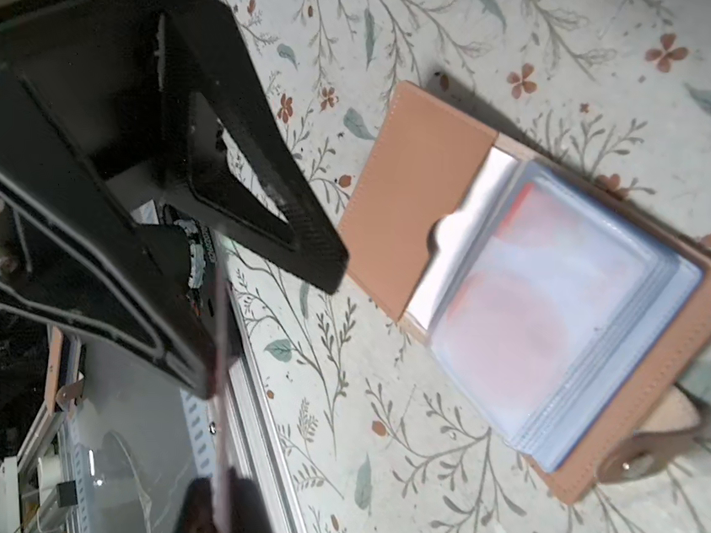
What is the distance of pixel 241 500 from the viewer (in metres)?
0.087

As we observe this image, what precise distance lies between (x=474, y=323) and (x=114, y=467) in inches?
21.76

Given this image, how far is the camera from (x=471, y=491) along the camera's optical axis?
29.6 cm

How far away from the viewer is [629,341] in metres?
0.236

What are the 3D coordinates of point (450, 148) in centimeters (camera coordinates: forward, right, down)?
(28.2, 4.2, -5.4)

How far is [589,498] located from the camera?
0.257m

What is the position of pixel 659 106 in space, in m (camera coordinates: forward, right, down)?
(0.230, 0.107, -0.056)

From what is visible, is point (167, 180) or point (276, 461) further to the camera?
point (276, 461)

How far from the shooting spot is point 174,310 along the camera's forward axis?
0.116 metres

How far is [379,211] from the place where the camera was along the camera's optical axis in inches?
12.33

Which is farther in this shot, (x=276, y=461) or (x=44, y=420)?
(x=44, y=420)

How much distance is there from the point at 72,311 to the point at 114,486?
24.78 inches

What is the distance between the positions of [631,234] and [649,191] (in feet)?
0.060

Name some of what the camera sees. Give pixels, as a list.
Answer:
- card (223, 439)

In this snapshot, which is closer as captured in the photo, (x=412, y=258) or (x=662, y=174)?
(x=662, y=174)

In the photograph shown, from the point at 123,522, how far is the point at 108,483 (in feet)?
0.192

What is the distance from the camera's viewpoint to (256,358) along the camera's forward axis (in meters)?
0.431

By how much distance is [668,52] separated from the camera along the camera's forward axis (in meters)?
0.227
